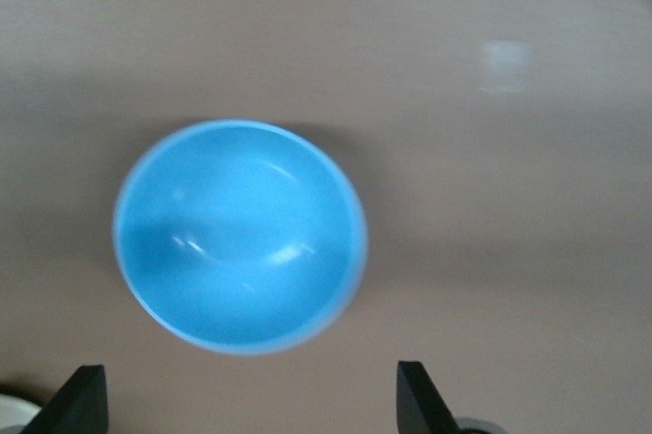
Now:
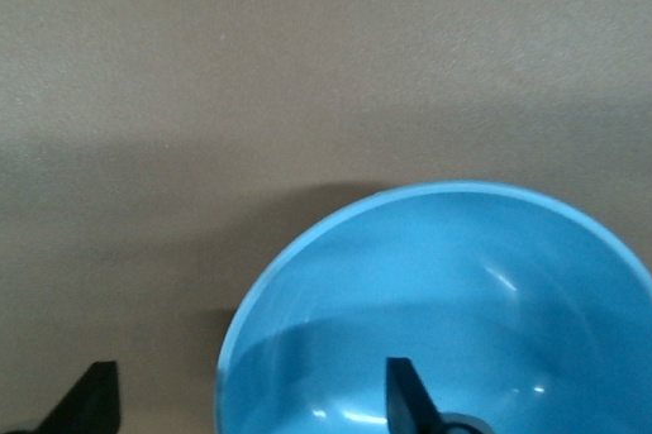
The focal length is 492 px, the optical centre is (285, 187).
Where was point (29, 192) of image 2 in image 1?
[22, 99]
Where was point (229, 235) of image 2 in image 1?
[143, 139]
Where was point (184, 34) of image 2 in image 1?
[123, 14]
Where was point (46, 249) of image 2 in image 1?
[30, 136]
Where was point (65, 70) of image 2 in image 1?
[49, 26]
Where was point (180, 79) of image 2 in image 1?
[119, 40]
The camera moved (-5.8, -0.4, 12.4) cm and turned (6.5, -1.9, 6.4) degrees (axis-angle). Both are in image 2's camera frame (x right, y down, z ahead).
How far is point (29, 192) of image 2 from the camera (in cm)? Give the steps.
Match in image 1: (22, 99)
Lens distortion: small
Without the rotation = (22, 99) rotated by (-6.5, 1.9, -6.4) degrees = (40, 185)
Shift in x = 40 - 29 = 11 px
Pixels from centre = 40 - 285 = -245 px
Depth = (focal length * move right - pixels from centre * move ahead) / shift = (492 * (-5.8) - (-245) * 12.4) / 11 = (-2853.6 - (-3038)) / 11 = 184.4 / 11 = 16.8 cm
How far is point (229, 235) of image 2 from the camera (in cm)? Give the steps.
Match in image 1: (143, 139)
Lens distortion: small
Without the rotation = (143, 139) rotated by (-6.5, 1.9, -6.4) degrees = (160, 210)
Shift in x = 160 - 229 = -69 px
Pixels from centre = 160 - 285 = -125 px
Depth = (focal length * move right - pixels from centre * move ahead) / shift = (492 * (-5.8) - (-125) * 12.4) / (-69) = (-2853.6 - (-1550)) / (-69) = -1303.6 / (-69) = 18.9 cm
